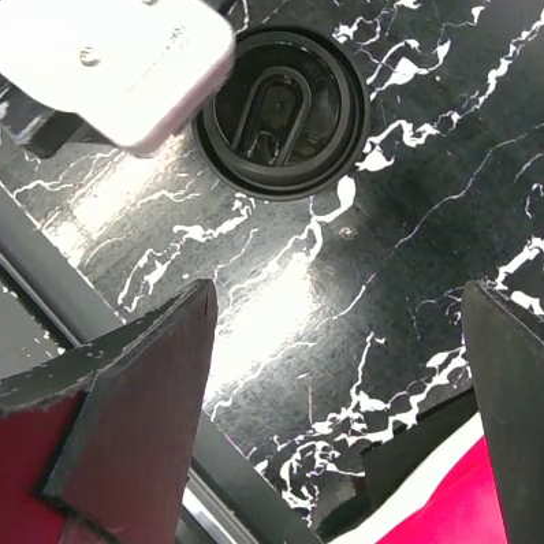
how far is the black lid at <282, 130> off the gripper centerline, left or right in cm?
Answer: That's 3.7 cm left.
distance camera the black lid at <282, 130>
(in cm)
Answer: Approximately 33.9 cm.
